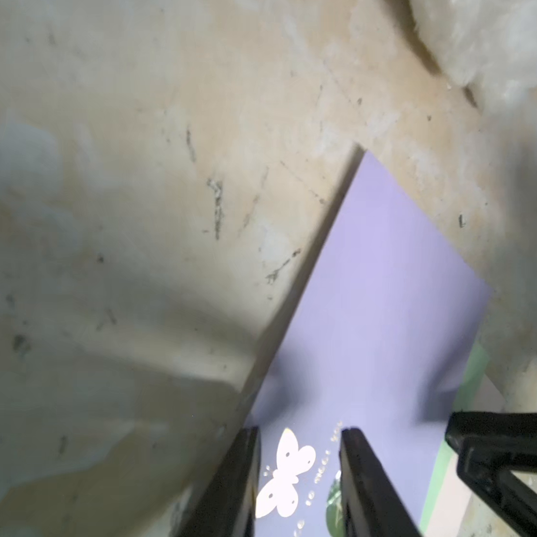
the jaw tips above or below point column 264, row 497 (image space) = above
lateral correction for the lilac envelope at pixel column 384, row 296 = right: 3 centimeters
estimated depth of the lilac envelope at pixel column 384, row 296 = 14 centimeters
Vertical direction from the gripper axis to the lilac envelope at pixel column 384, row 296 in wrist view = up
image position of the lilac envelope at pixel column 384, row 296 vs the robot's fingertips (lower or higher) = higher
